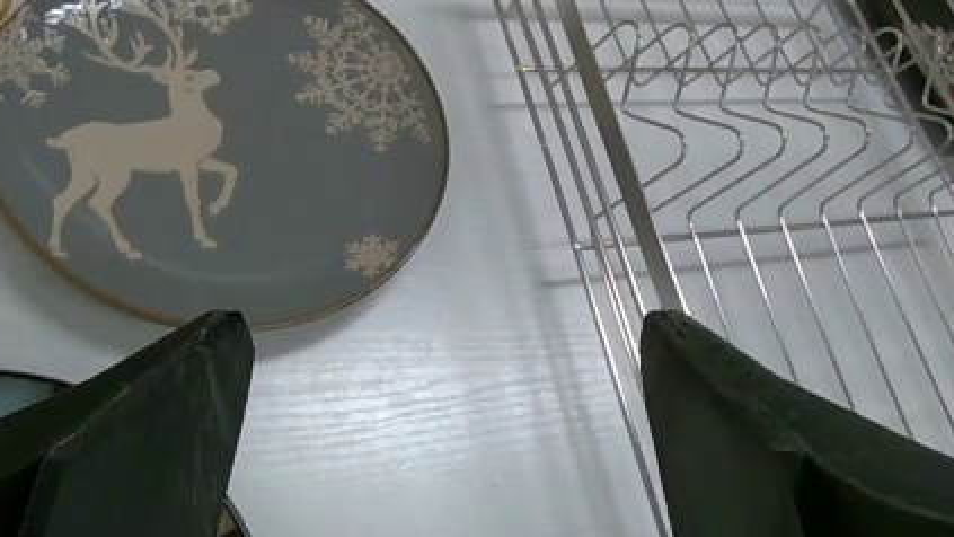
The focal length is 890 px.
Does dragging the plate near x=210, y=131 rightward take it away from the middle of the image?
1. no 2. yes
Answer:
1
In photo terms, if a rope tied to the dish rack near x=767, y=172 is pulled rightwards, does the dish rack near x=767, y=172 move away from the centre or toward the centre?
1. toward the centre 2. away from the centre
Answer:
2
